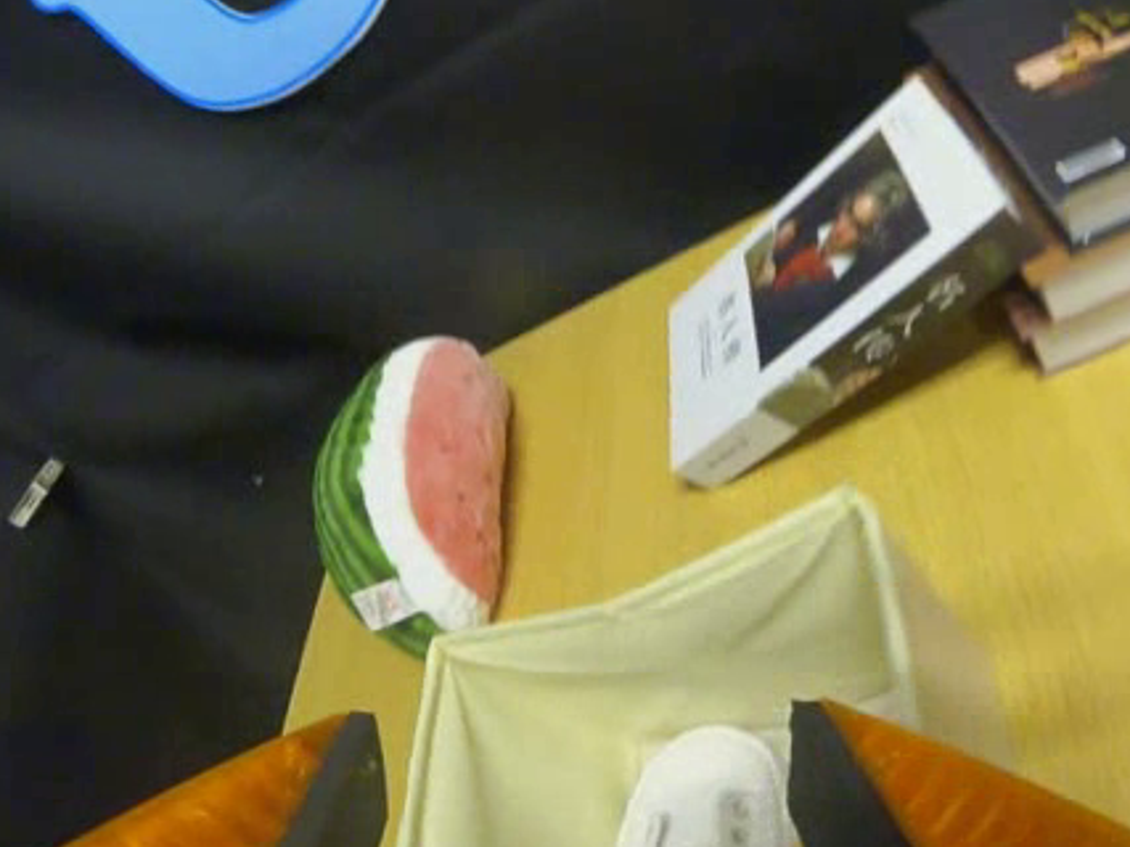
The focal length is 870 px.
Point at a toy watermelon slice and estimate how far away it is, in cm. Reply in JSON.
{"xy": [424, 416], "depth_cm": 60.6}
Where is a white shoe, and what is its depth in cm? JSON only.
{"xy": [707, 835], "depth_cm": 32.8}
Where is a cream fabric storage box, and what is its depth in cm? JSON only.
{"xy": [803, 615], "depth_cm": 28.6}
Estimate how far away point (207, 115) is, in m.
0.711
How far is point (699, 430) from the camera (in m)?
0.516
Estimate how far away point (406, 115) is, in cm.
72.3
